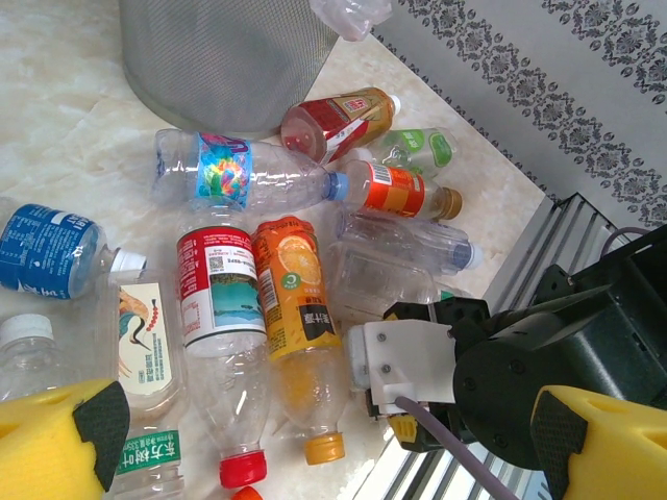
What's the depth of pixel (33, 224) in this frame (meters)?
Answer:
0.279
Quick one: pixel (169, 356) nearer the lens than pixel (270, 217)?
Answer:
Yes.
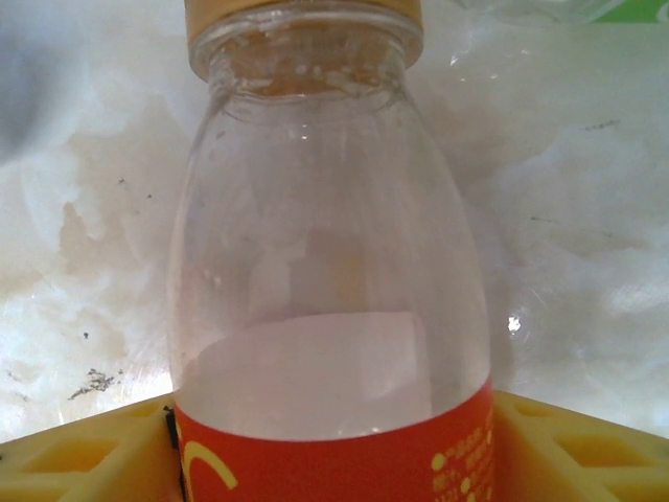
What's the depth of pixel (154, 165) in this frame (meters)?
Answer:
0.103
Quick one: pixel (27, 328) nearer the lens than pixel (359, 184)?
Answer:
No.
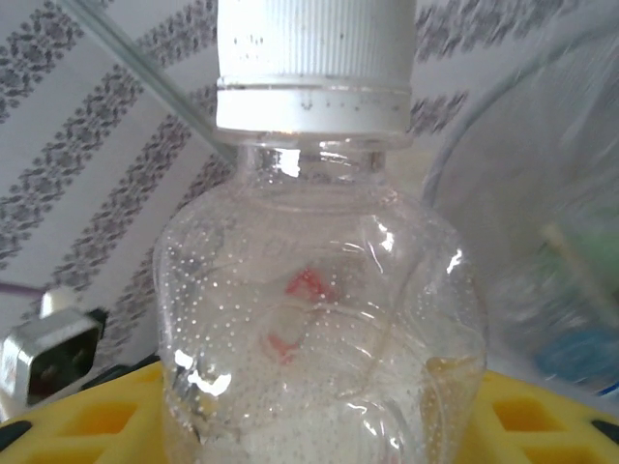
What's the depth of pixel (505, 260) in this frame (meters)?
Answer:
0.300
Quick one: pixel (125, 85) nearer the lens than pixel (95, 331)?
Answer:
No.
